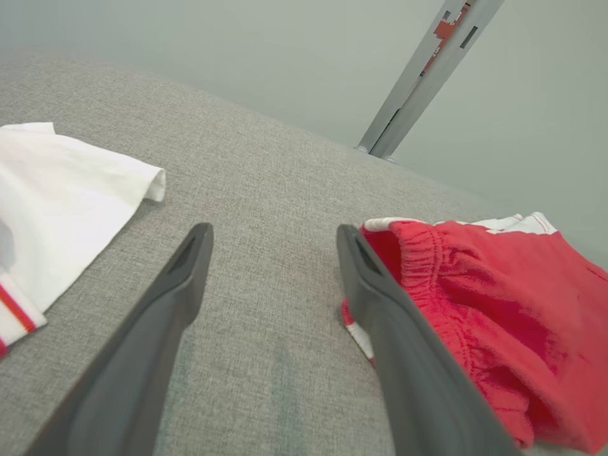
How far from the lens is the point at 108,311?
131 mm

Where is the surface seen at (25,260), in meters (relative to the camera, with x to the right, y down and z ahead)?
(-0.124, 0.015, 0.122)

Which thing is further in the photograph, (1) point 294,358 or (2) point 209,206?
(2) point 209,206

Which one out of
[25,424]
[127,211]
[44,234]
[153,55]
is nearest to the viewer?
[25,424]

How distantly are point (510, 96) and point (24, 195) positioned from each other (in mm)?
708

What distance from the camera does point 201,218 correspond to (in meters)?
0.18

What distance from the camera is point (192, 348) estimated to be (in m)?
0.14

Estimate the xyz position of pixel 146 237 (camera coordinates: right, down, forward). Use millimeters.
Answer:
(-87, 6, 162)

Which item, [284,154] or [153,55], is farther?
[153,55]

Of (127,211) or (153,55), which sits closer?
(127,211)

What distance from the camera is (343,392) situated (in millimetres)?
153

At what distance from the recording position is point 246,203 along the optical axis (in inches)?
8.24

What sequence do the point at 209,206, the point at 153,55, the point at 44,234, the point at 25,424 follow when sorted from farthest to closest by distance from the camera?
the point at 153,55 > the point at 209,206 > the point at 44,234 > the point at 25,424

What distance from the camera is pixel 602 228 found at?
2.565 feet

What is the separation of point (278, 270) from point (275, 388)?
0.209 feet

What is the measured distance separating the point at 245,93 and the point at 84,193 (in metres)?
0.49

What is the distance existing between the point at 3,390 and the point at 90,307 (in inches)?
1.64

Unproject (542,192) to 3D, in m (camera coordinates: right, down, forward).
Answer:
(0.513, -0.078, 0.717)

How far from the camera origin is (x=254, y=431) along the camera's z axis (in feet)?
0.42

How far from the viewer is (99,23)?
48.2 cm

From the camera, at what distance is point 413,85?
0.57 m

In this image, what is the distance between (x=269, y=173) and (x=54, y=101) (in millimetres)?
179

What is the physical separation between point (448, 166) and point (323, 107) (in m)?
0.30
